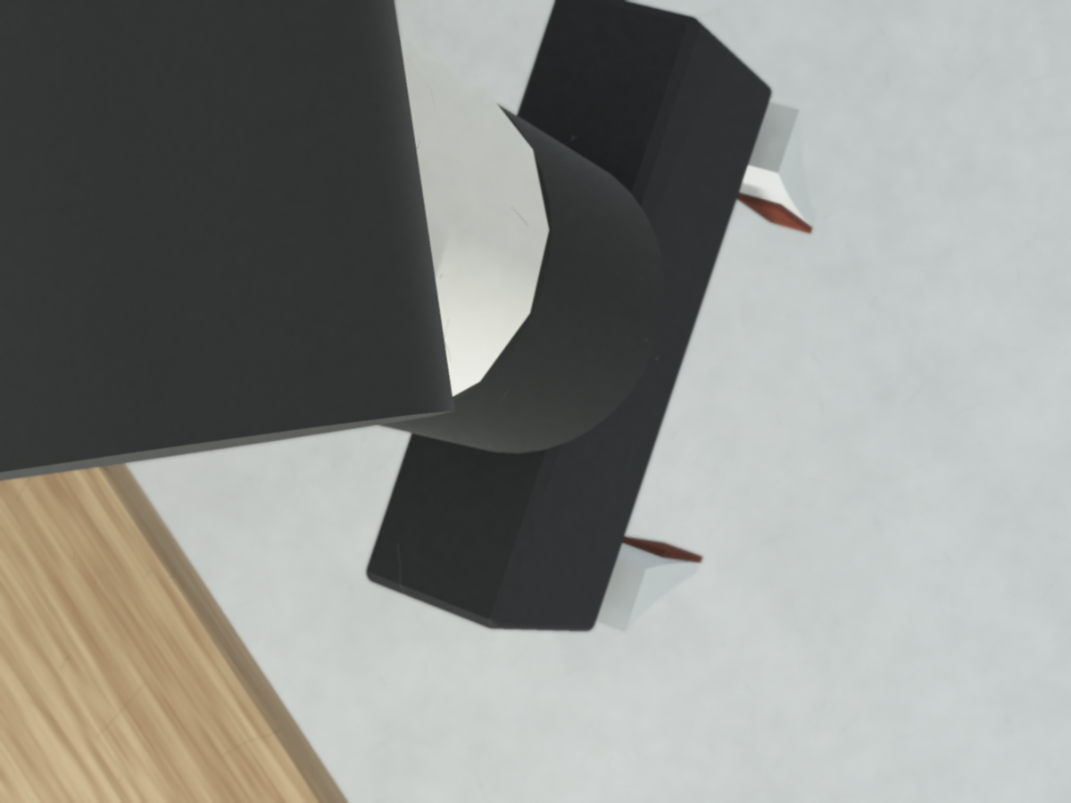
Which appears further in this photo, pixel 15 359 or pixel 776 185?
pixel 776 185

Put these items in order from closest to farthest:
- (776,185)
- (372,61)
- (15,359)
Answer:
(15,359) → (372,61) → (776,185)

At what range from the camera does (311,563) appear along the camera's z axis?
1.39 metres

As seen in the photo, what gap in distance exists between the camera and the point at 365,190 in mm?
216

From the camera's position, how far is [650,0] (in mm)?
1398

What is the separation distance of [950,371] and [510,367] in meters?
1.14

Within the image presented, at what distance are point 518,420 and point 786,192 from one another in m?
0.12

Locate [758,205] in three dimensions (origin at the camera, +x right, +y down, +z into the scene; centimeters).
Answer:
(4.9, -4.3, 44.0)

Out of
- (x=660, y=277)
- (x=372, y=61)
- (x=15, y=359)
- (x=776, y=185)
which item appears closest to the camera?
(x=15, y=359)

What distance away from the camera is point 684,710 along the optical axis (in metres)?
1.39

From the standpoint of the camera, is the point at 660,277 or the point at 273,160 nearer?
the point at 273,160

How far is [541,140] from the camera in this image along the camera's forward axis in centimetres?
30.4

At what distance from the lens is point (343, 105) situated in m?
0.21

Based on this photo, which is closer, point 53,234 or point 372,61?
point 53,234

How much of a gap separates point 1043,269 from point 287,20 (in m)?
1.25

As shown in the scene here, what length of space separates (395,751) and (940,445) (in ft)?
1.43

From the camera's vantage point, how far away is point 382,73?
22.5 cm

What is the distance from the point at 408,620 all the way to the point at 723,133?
1.05 metres

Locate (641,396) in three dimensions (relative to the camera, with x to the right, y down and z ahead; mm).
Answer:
(20, -1, 373)

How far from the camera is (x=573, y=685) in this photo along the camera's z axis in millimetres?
1391

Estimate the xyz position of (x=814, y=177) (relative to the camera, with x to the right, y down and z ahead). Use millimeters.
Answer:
(195, -157, 1396)

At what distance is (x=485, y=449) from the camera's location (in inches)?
13.40

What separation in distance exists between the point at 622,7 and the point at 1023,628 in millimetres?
1115
